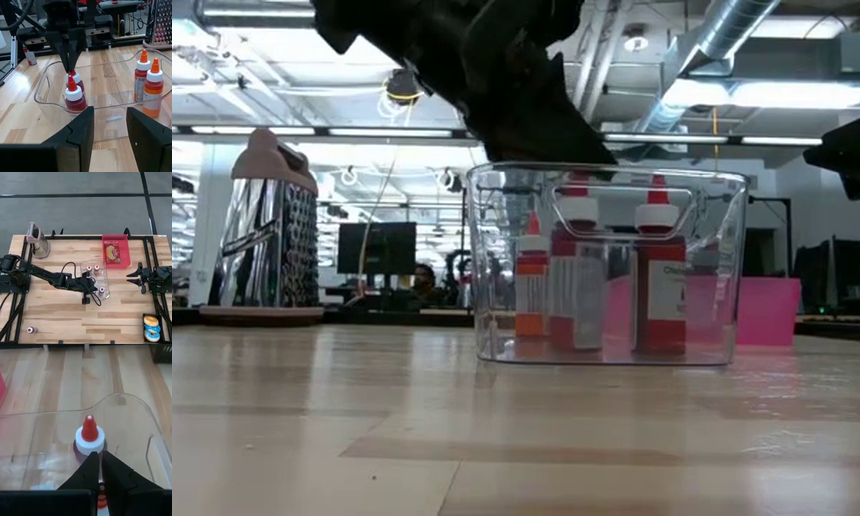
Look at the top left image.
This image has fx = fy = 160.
The red-capped sauce bottle at <75, 98> is located 5.9 inches from the end effector's fingertips.
